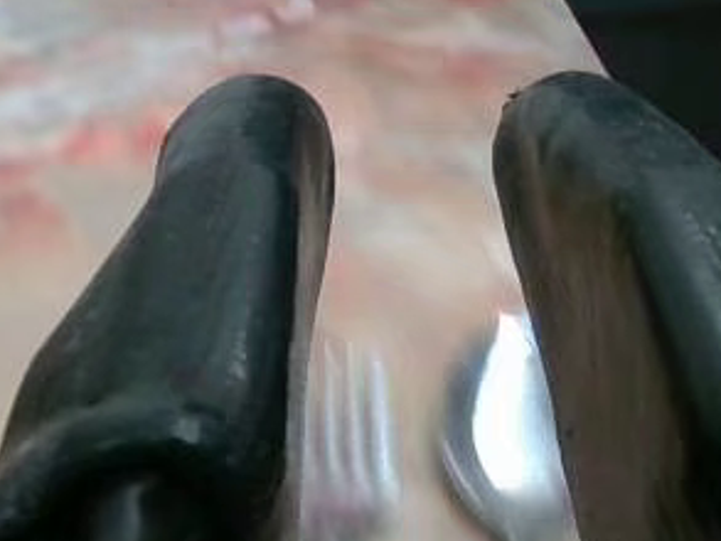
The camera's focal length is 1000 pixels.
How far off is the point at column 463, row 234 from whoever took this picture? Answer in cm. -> Approx. 31.2cm
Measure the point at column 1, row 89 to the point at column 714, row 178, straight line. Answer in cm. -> Approx. 43.4cm
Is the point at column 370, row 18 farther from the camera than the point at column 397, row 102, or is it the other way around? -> The point at column 370, row 18
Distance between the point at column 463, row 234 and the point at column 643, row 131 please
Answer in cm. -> Approx. 23.2cm
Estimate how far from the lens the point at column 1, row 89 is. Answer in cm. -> Approx. 45.6cm
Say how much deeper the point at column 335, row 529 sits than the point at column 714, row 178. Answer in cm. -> Approx. 14.3cm
